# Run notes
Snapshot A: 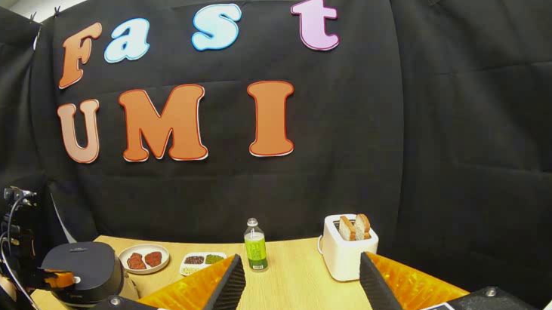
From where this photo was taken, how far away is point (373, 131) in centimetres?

Around 92.0 cm.

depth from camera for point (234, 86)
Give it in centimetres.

Around 86.7 cm.

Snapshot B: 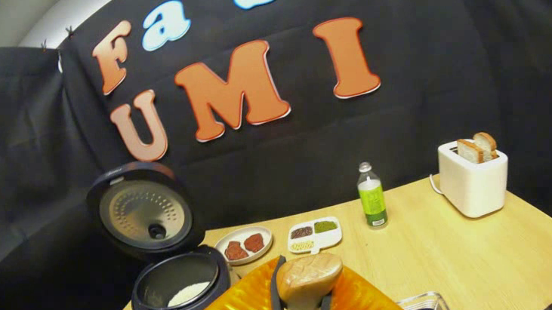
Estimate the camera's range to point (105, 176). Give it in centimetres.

Around 36.8 cm.

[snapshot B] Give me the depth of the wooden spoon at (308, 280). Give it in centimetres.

Around 9.3 cm.

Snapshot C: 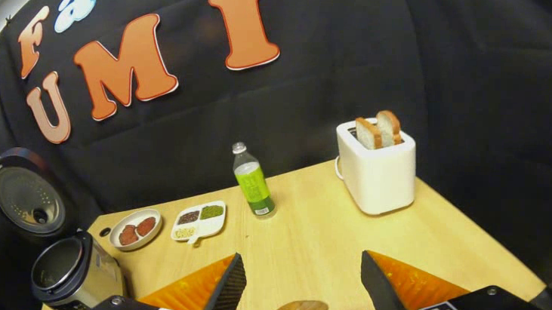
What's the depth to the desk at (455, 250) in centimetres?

Around 29.3 cm.

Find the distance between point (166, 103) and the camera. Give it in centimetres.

Around 70.8 cm.

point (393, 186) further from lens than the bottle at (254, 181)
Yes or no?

No.

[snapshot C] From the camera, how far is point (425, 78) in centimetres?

Around 68.6 cm.

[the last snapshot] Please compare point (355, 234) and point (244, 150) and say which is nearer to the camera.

Point (355, 234).

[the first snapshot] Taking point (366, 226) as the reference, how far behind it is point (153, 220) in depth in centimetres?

Around 33.1 cm.

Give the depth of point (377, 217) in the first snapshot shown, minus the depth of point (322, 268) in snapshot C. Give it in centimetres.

60.0 cm.

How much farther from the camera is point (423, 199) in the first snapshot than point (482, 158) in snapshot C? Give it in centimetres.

28.1 cm.

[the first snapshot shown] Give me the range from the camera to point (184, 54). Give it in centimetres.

Around 83.0 cm.

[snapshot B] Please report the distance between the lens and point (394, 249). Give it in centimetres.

Around 49.3 cm.

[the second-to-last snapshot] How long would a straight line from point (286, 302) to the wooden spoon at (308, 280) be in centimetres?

Around 1.8 cm.

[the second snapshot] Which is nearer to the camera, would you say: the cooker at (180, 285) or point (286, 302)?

Point (286, 302).

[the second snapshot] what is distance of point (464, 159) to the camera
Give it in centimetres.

Around 45.8 cm.

